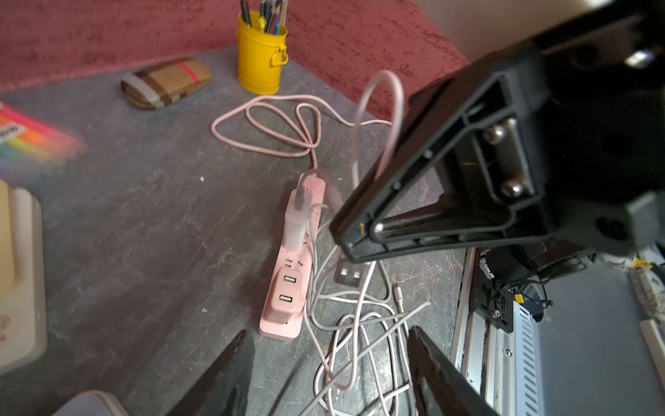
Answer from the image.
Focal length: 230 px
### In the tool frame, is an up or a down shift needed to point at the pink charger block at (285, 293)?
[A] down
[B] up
[A] down

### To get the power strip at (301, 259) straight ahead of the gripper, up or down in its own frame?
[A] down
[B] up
[A] down

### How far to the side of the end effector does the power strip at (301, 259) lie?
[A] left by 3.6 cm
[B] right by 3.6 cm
[A] left by 3.6 cm

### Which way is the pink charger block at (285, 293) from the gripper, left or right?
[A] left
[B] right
[A] left

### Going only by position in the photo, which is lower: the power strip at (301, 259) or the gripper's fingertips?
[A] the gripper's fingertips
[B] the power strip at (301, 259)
[A] the gripper's fingertips

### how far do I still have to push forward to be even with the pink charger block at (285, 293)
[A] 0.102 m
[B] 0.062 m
[A] 0.102 m

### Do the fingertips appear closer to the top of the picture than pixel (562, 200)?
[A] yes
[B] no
[B] no

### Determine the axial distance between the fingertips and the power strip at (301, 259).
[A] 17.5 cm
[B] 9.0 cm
[A] 17.5 cm

